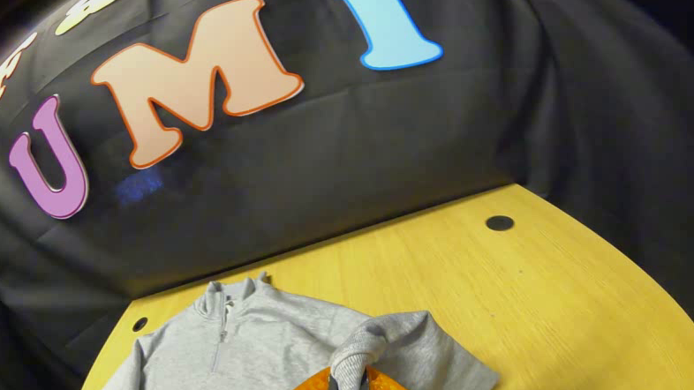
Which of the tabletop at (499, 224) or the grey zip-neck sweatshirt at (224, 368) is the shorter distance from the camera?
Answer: The grey zip-neck sweatshirt
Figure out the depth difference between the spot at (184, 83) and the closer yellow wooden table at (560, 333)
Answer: 8.6 inches
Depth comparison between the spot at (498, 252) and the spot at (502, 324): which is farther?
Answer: The spot at (498, 252)
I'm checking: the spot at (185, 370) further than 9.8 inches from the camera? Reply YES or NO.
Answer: YES
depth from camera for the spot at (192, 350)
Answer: 14.6 inches
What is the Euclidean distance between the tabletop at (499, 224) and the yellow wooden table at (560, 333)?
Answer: 11.0 inches
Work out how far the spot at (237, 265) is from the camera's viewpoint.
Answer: 24.0 inches
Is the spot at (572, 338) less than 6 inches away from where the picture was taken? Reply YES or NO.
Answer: NO
